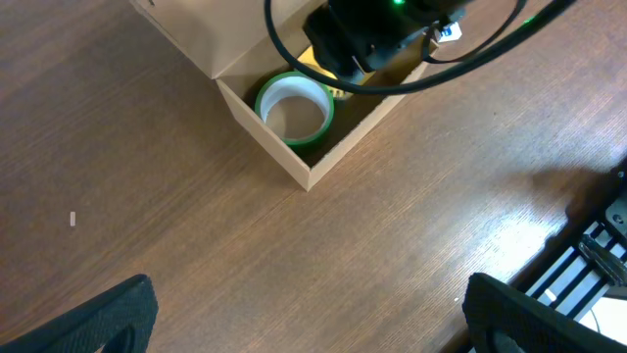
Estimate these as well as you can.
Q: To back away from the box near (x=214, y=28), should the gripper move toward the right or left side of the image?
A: right
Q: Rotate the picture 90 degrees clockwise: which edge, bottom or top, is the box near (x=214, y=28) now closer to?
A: top
